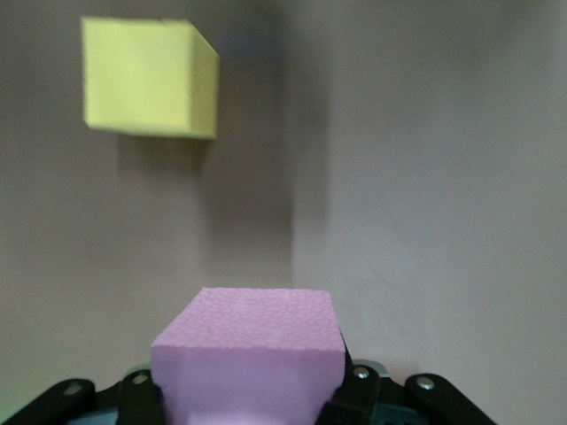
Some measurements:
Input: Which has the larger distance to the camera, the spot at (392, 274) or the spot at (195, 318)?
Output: spot at (392, 274)
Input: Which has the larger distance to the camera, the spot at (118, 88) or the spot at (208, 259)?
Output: spot at (208, 259)
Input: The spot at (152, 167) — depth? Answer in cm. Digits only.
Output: 26.3
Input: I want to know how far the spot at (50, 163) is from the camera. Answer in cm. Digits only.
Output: 27.0
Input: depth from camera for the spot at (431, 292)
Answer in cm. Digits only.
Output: 25.8
